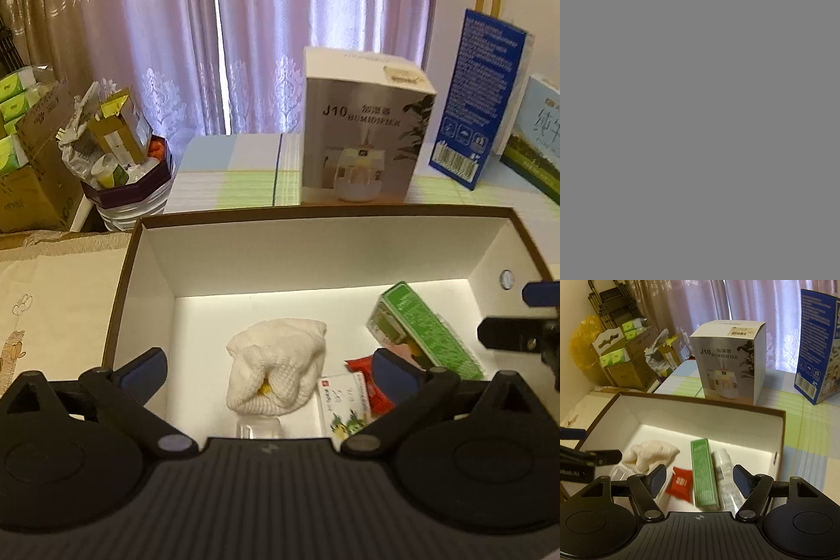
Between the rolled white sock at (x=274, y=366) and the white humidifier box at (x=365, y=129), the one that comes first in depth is the rolled white sock.
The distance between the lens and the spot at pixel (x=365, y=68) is 26 centimeters.
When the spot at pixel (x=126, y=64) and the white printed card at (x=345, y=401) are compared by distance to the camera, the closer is the white printed card at (x=345, y=401).
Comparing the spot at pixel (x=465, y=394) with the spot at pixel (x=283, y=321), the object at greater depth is the spot at pixel (x=283, y=321).
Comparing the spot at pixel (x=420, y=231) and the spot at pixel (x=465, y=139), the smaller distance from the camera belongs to the spot at pixel (x=420, y=231).
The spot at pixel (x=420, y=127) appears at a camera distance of 28 centimeters.
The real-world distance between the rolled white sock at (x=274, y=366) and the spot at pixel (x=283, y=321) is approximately 6 centimeters.
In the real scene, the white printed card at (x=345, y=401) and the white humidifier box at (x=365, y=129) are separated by 25 centimeters, point to point.
